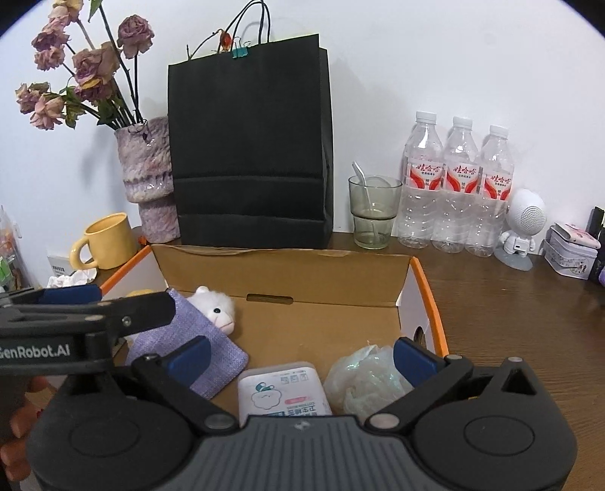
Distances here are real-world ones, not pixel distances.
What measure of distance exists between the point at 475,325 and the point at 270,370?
24.6 cm

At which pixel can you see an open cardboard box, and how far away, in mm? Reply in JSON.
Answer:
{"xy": [321, 275], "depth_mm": 314}

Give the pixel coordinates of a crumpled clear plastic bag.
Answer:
(362,377)

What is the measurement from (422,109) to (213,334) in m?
0.443

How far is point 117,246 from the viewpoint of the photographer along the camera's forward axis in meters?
0.427

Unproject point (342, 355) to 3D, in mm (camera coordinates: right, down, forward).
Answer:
(39, 82, 268)

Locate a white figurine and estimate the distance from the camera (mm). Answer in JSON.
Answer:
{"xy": [523, 226], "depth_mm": 359}

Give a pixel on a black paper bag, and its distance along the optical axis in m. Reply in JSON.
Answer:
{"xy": [249, 150], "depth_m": 0.370}

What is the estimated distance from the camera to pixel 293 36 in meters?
0.347

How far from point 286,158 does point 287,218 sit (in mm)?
89

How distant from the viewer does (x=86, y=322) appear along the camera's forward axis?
0.268ft

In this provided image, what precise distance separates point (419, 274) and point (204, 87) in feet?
1.265

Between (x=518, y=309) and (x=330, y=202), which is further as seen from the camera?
(x=330, y=202)

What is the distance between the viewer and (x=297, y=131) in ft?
1.104

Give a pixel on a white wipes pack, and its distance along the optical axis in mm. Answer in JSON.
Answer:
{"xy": [284, 389], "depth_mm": 187}

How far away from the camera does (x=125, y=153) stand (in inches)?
15.49

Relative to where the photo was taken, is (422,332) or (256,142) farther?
(256,142)

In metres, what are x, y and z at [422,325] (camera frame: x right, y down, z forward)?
(0.102, 0.046, 0.224)

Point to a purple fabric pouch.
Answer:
(181, 335)

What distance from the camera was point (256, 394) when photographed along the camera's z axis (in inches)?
7.22

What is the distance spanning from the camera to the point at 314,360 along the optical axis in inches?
10.43

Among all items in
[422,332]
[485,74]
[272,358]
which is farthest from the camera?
[485,74]

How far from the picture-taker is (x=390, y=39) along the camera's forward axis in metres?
0.317
